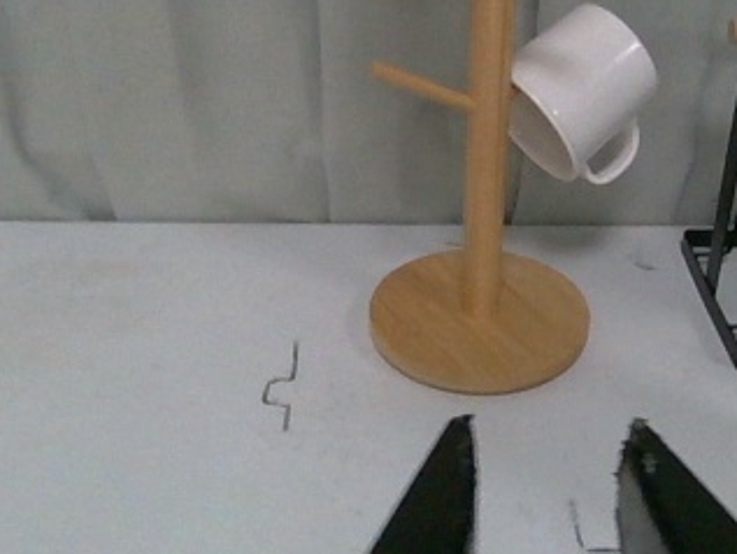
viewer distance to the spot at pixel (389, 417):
0.479 m
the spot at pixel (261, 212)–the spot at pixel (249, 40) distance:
0.131 m
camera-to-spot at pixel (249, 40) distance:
0.541 m
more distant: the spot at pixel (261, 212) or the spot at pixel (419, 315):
The spot at pixel (261, 212)
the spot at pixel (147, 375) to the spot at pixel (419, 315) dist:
0.151 m
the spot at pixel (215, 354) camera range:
0.527 m
